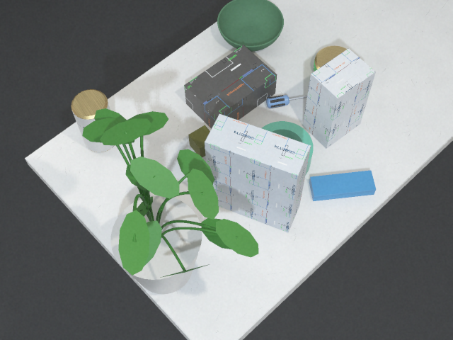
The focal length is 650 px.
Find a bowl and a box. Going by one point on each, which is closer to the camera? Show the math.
Bowl: at (250, 23), depth: about 141.7 cm
Box: at (231, 87), depth: about 125.9 cm
Compare the depths: 125.9 < 141.7
Closer to the camera: box
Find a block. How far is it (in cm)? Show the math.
Pixel: (342, 185)
Edge pixels: (310, 189), (374, 182)
Size in the image = sqrt((374 - 310)^2 + (189 - 182)^2) = 64 px
True size: about 11.8 cm
Depth = focal length * true size / size in the image = 650 * 11.8 / 64 = 119.8 cm
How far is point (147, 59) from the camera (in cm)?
221.6
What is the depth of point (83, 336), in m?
1.748
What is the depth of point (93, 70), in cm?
219.4
